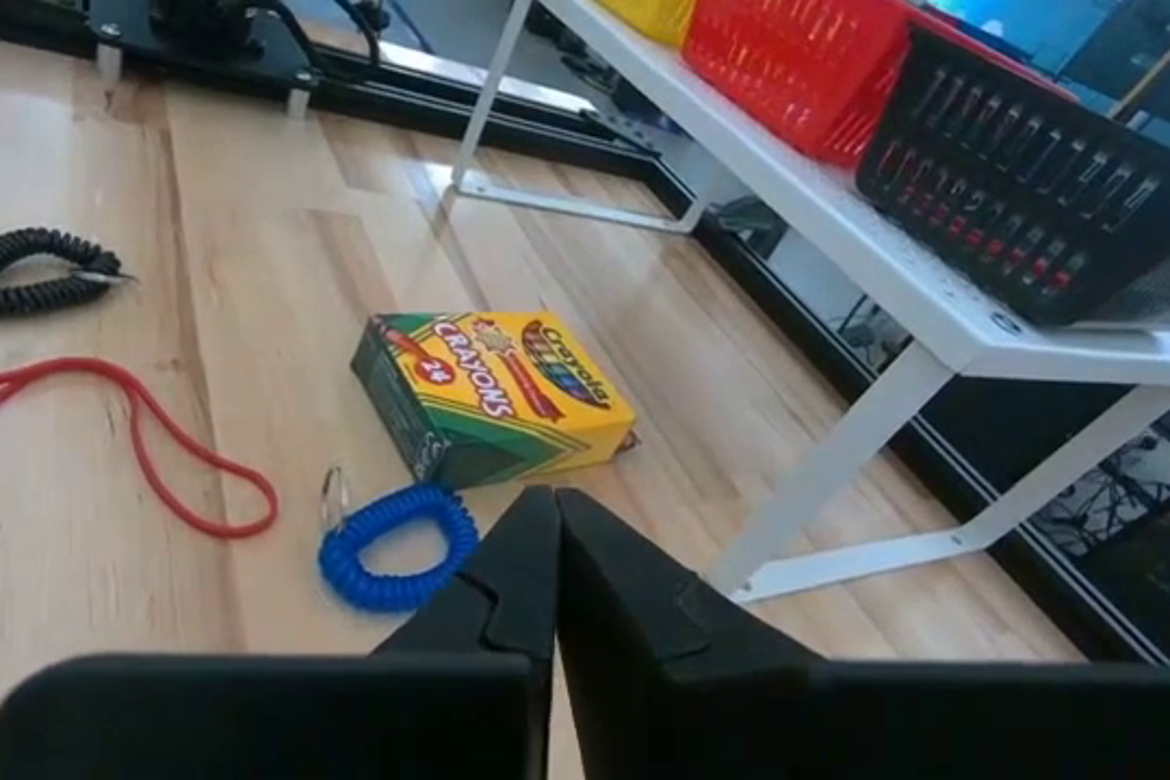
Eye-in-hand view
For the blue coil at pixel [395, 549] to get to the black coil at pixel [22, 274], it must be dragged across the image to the left.
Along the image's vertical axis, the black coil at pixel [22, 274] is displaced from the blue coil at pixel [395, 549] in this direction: up.
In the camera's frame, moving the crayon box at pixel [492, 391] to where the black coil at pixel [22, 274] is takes 17.5 cm to the left, 4.3 cm up and 1.3 cm back.
